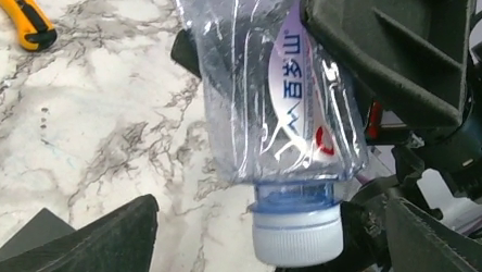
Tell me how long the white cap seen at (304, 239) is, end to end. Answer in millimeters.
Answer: 29 mm
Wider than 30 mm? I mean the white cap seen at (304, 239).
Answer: No
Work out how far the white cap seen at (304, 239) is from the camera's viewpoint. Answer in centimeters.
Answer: 12.9 cm
